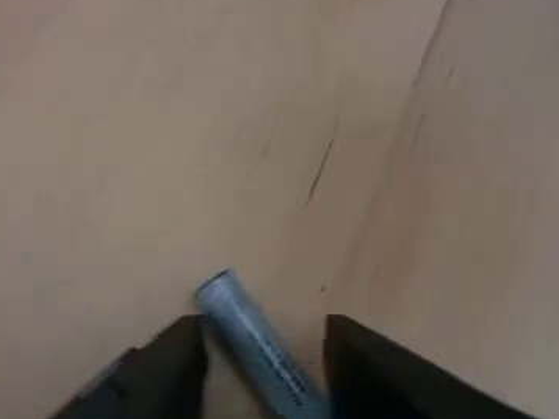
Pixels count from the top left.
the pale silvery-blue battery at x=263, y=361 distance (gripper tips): 1.8 cm
